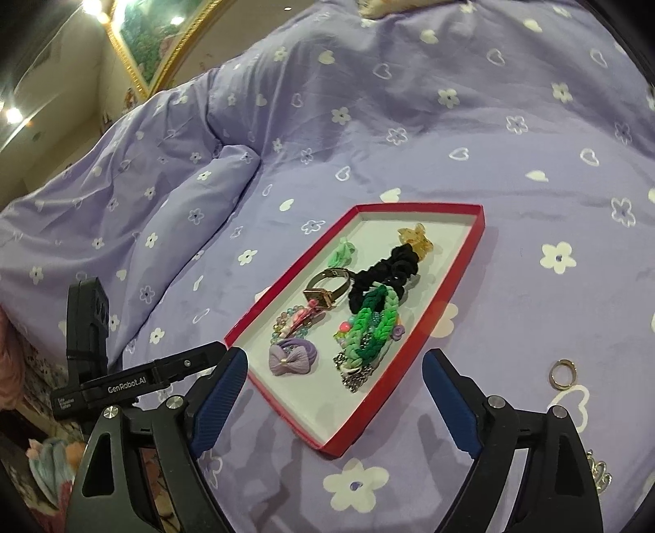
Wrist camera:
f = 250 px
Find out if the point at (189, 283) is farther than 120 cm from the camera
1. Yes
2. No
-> 2.
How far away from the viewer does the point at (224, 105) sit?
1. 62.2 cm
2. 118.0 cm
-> 1.
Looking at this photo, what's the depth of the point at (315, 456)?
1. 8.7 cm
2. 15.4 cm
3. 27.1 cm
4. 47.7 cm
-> 2.
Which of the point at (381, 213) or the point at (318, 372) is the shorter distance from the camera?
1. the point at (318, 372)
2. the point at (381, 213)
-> 1.
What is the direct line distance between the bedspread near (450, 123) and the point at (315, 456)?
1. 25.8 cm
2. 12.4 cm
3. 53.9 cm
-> 3.
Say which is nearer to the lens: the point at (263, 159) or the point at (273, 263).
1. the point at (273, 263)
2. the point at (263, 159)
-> 1.
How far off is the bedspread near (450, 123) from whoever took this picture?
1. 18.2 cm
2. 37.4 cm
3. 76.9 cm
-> 2.
